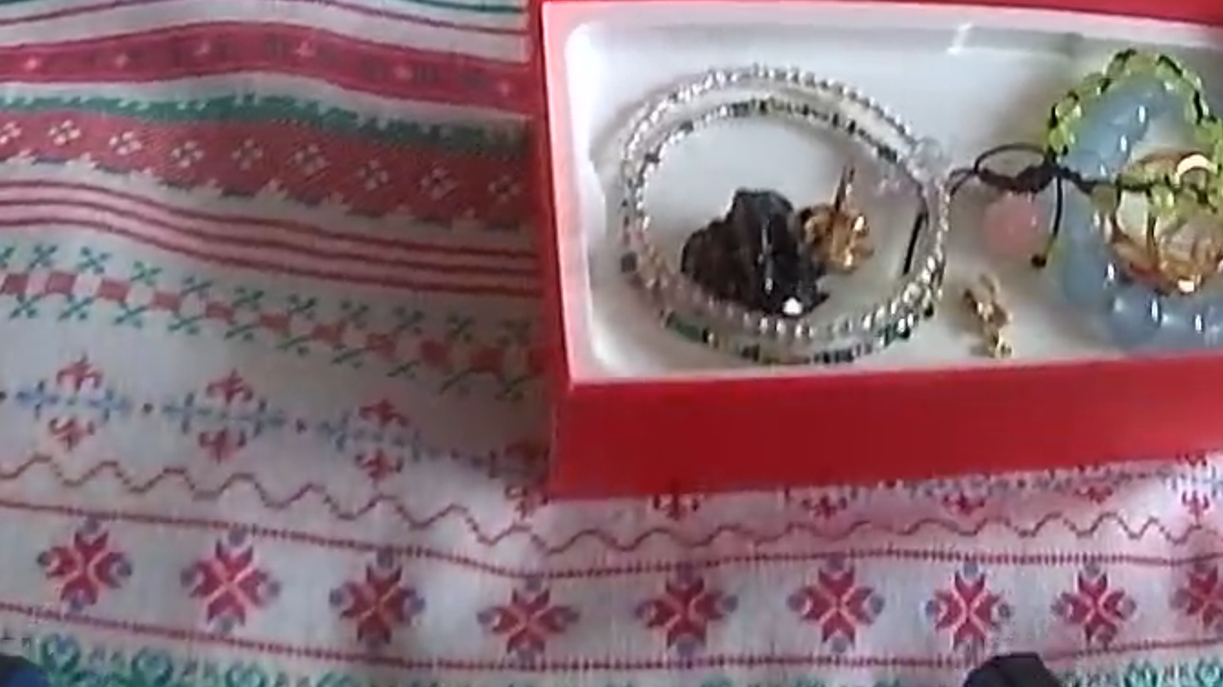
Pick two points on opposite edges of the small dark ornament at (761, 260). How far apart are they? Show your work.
Real span: about 2.3 cm
Edge pixels: (719, 219), (811, 310)
Span in pixels = sqrt((811 - 719)^2 + (310 - 219)^2) = 129 px
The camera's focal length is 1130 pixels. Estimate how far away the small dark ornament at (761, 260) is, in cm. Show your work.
Depth = focal length * real span / span in pixels = 1130 * 2.3 / 129 = 20.1 cm
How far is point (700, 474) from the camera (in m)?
0.210
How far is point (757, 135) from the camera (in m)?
0.214
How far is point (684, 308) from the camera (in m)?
0.195
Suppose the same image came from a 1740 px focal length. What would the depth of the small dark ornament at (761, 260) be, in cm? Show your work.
Depth = focal length * real span / span in pixels = 1740 * 2.3 / 129 = 31.0 cm
